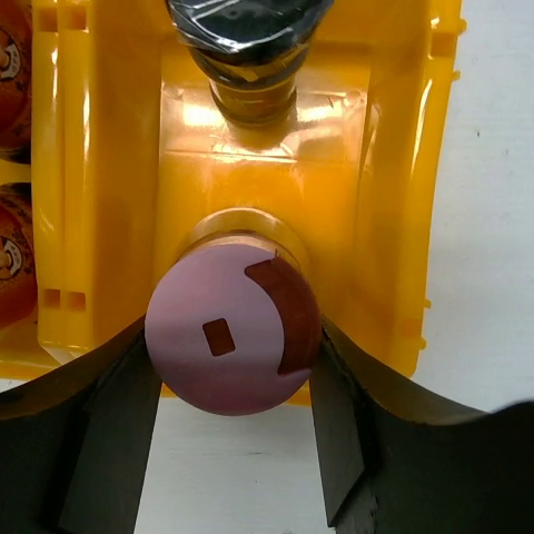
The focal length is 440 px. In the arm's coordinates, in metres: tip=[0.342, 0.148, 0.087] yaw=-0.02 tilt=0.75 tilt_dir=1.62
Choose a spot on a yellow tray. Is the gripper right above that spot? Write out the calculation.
Yellow tray: pixel (138, 158)
Where the gripper would land: (237, 322)
Error right in the picture ~ -0.047 m
Error up in the picture ~ 0.059 m
Picture right, in the arm's axes = (cos(yaw), sin(yaw)) = (cos(-0.02), sin(-0.02)) = (1.000, -0.020)
Picture up, in the arm's axes = (-sin(yaw), cos(yaw)) = (0.020, 1.000)
Move = error right * picture right + error up * picture up = -0.047 * (1.000, -0.020) + 0.059 * (0.020, 1.000) = (-0.046, 0.060) m
Goal = tip + move = (0.342, 0.148) + (-0.046, 0.060) = (0.296, 0.208) m
Length of the move = sqrt((-0.046)**2 + 0.060**2) = 0.076 m
Lined up (within 0.02 m)? 0.076 >= 0.02, so no
